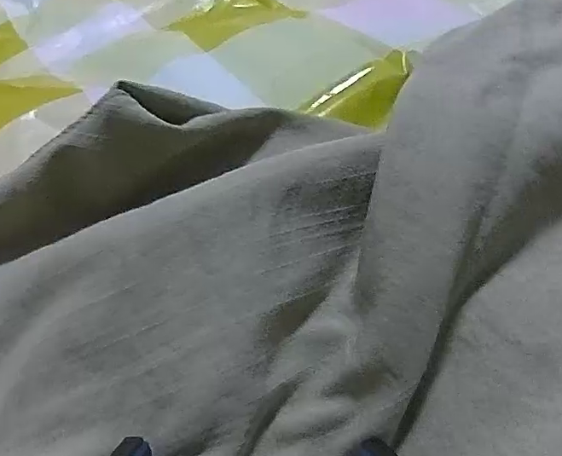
Work out how far the spot at 84,40 is from the camera's viewpoint. Answer: 11.6 inches
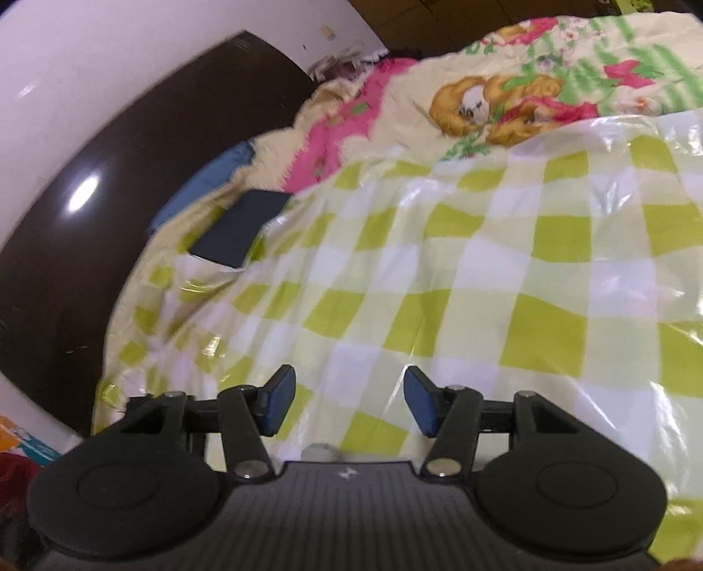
Work out how far the spot at 501,297 is from the camera's viewpoint. Answer: 8.0 inches
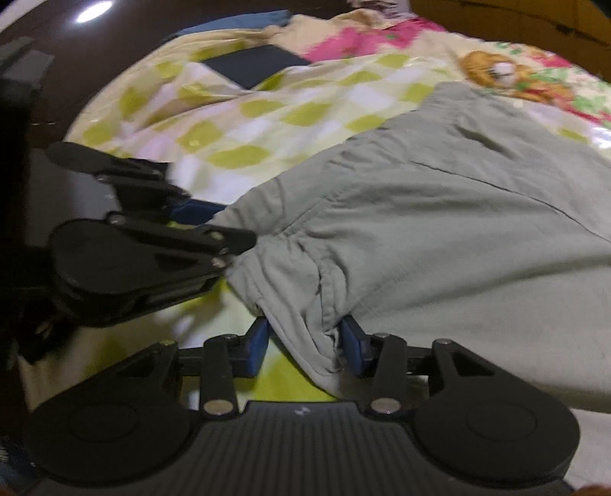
Work out how far the spot at 385,113 is from the camera's viewpoint. Answer: 9.6 inches
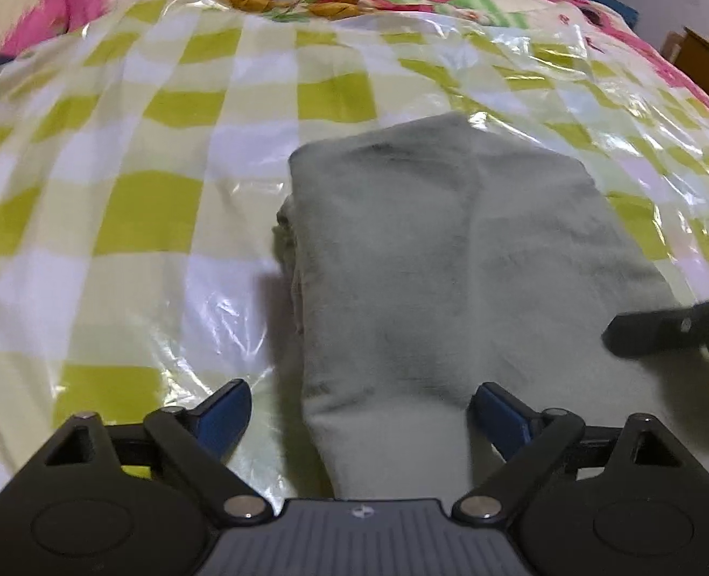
Work out how far the spot at 341,317 is from the camera's viewpoint. Answer: 4.7 inches
